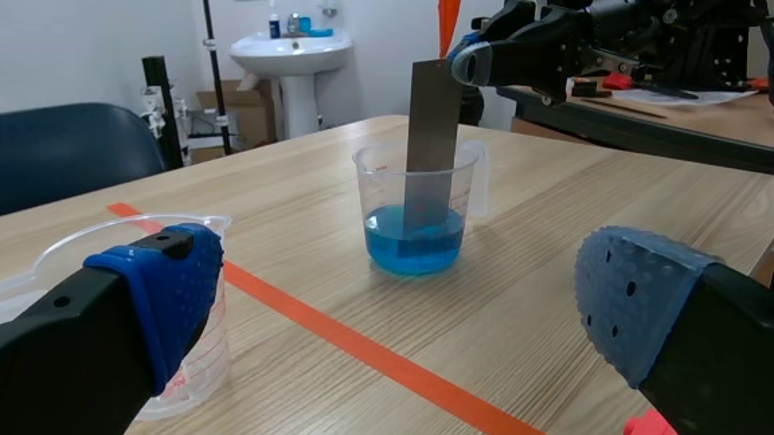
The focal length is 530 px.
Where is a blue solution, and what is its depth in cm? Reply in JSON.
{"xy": [426, 250], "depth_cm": 39.4}
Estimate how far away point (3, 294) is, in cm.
40.1
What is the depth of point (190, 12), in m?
2.47
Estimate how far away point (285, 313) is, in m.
0.37
